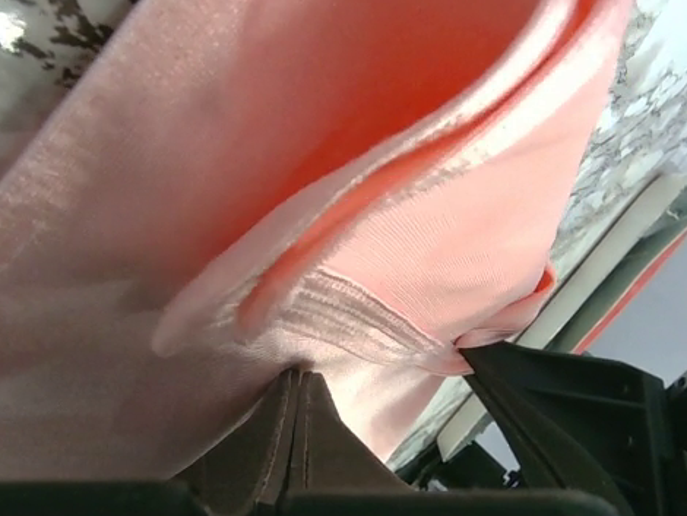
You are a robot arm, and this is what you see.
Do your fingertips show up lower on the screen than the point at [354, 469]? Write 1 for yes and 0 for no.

0

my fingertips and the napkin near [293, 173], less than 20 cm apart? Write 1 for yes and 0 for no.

1

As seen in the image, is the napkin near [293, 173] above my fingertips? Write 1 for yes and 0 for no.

1

